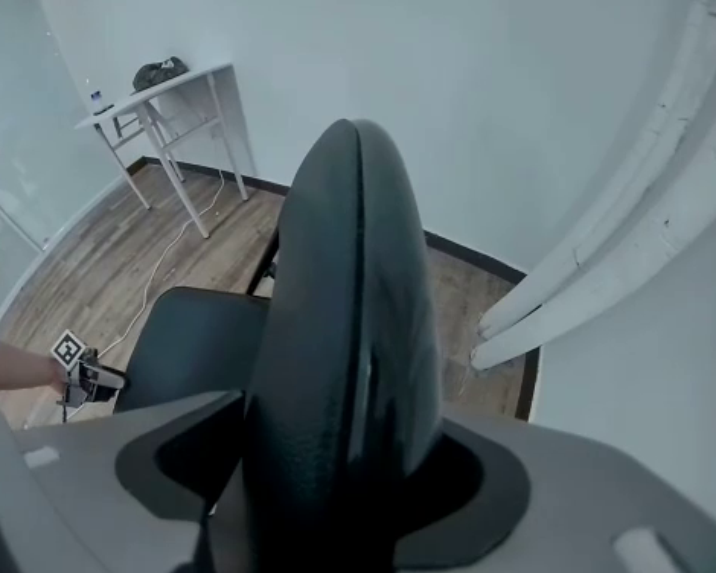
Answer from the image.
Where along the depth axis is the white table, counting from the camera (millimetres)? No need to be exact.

872 mm

